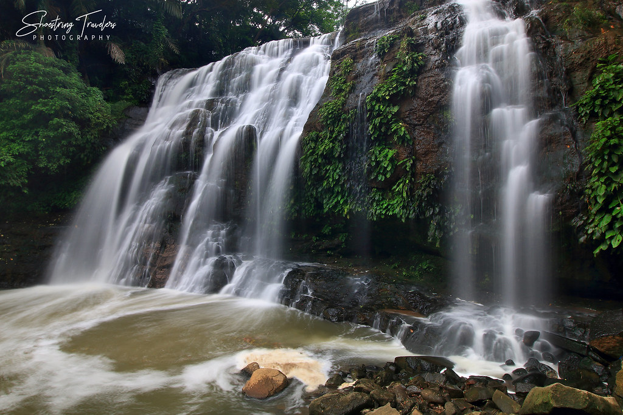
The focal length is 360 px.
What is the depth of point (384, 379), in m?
4.91
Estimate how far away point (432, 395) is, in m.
4.31
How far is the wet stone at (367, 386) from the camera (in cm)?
452.3
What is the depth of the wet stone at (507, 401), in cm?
402.3
